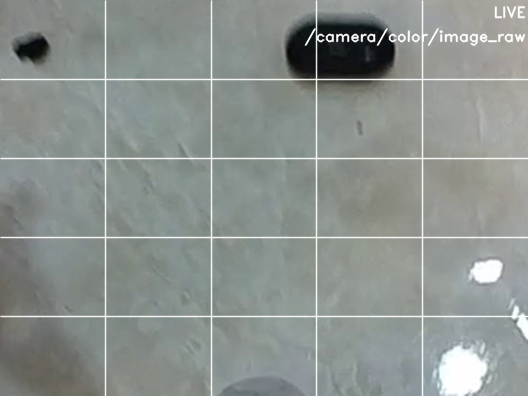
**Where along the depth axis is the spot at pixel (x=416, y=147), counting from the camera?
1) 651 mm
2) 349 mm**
2) 349 mm

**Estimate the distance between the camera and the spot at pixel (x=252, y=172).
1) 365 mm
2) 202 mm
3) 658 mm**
1) 365 mm

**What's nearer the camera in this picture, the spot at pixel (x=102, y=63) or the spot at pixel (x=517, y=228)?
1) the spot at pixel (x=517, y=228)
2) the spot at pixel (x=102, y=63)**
1) the spot at pixel (x=517, y=228)

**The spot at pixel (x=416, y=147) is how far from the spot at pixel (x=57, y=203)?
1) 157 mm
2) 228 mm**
2) 228 mm

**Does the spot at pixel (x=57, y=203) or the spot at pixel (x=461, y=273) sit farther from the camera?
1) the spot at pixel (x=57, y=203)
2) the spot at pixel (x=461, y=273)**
1) the spot at pixel (x=57, y=203)

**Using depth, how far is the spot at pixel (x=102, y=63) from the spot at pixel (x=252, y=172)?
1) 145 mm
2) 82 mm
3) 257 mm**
1) 145 mm

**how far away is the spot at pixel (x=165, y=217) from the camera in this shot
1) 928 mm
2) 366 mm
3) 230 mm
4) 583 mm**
2) 366 mm

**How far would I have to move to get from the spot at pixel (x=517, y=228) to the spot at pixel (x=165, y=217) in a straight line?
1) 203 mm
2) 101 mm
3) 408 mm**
1) 203 mm

